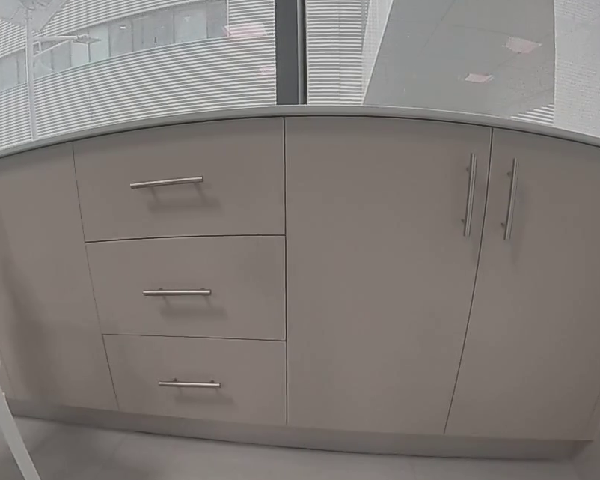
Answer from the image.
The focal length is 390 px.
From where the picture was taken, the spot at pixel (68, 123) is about 127.8cm away.
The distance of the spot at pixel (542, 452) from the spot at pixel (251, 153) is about 100.6cm.
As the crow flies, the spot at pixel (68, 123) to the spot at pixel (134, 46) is 35.0cm.
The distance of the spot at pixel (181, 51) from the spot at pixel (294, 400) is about 108.3cm.
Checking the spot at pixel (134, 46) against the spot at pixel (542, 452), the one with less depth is the spot at pixel (542, 452).
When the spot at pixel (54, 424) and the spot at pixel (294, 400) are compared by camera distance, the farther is the spot at pixel (54, 424).
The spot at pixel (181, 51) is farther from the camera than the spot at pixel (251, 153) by 44.9cm.
